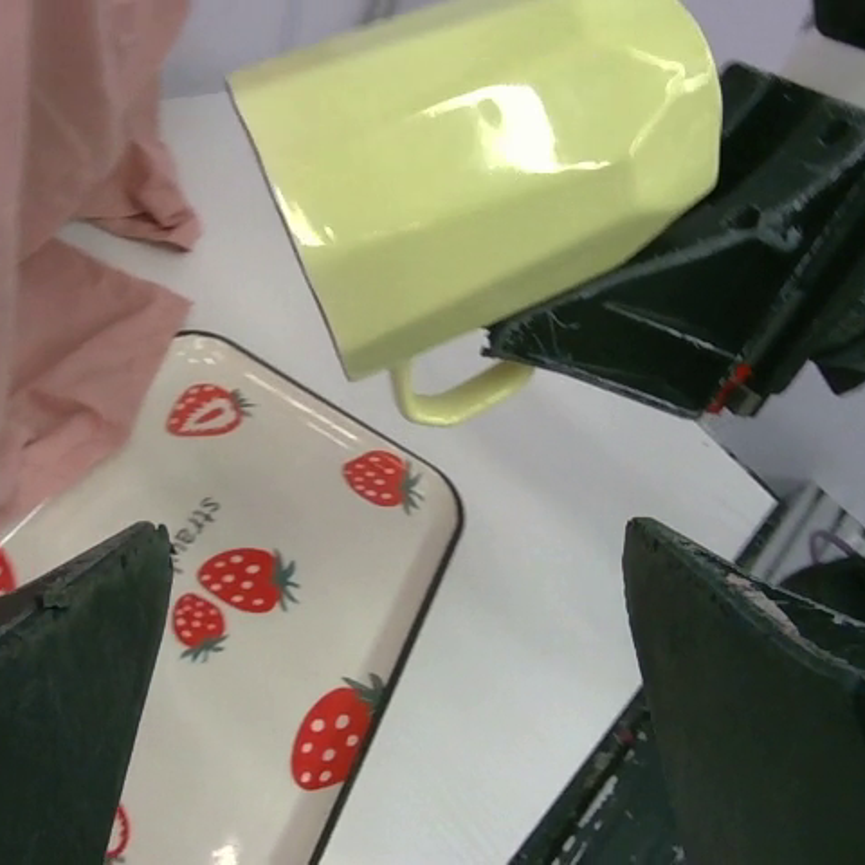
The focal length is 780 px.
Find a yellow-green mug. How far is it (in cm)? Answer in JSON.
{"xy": [483, 136], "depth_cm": 16.9}
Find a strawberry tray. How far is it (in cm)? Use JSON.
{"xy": [309, 514], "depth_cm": 54.8}
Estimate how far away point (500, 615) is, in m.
0.562
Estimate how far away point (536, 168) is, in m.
0.171
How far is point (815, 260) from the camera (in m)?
0.229
